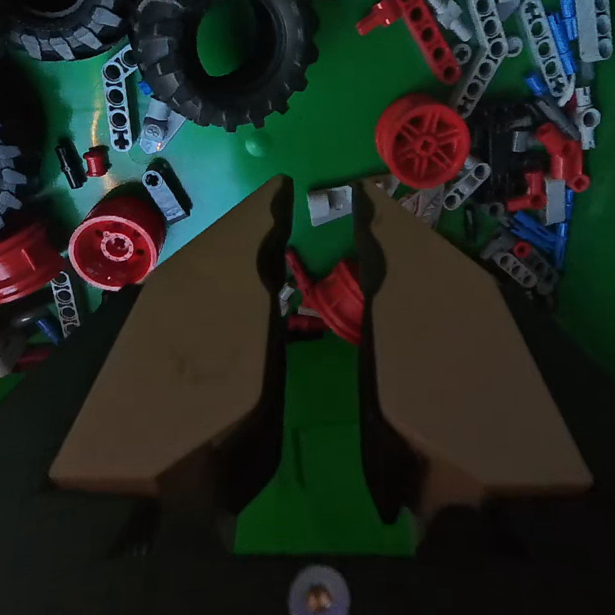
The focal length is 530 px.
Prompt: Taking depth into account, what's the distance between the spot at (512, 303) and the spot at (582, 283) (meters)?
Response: About 0.154 m.

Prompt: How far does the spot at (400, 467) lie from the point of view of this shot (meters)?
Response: 0.074 m from the camera.

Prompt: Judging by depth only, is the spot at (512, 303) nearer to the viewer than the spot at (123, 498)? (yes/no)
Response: no

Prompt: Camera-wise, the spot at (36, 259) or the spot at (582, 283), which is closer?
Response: The spot at (36, 259) is in front.

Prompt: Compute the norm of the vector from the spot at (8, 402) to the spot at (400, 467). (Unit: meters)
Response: ~0.055 m

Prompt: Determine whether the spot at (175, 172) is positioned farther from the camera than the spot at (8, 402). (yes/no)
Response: yes

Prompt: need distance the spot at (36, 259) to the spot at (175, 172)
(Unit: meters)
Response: Close to 0.058 m.

